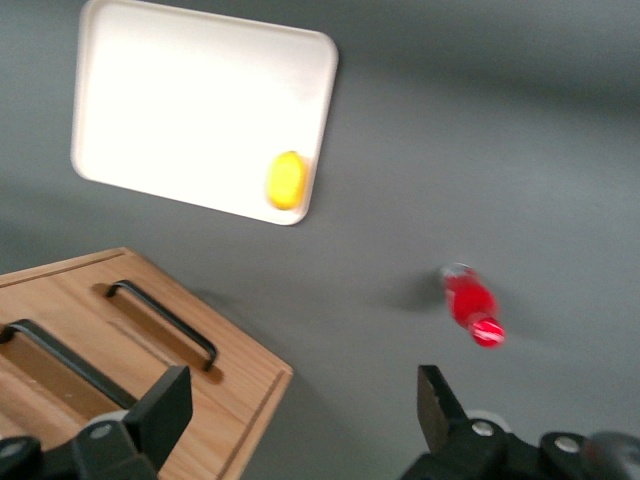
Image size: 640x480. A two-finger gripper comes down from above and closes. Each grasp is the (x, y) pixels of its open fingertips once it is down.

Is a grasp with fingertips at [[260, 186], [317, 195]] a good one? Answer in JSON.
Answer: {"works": true}

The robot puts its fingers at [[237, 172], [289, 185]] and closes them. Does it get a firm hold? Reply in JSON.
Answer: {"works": false, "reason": "finger_hits_object"}

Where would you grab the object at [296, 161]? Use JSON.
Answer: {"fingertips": [[266, 177], [314, 184]]}

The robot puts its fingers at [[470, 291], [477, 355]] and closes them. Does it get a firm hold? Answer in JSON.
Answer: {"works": true}

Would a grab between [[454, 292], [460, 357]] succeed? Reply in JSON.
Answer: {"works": false, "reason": "slips"}

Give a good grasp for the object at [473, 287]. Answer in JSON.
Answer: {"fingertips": [[471, 349], [510, 309]]}

